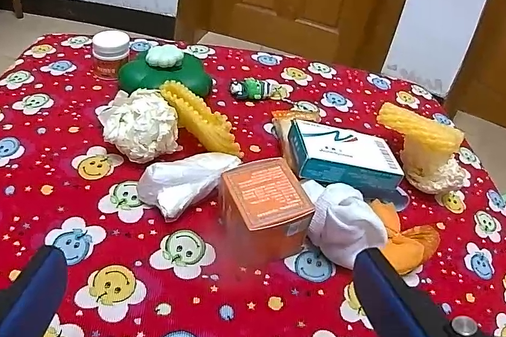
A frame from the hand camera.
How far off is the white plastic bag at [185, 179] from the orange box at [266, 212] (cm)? approximately 6.4 cm
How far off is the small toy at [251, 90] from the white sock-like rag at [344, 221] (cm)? approximately 20.6 cm
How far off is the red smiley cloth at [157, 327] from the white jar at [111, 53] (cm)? approximately 27.5 cm
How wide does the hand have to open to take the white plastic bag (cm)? approximately 3.2 cm
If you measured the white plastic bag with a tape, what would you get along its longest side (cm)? approximately 6.4 cm
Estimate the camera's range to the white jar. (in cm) approximately 36.5 cm
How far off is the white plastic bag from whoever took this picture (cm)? approximately 24.8 cm
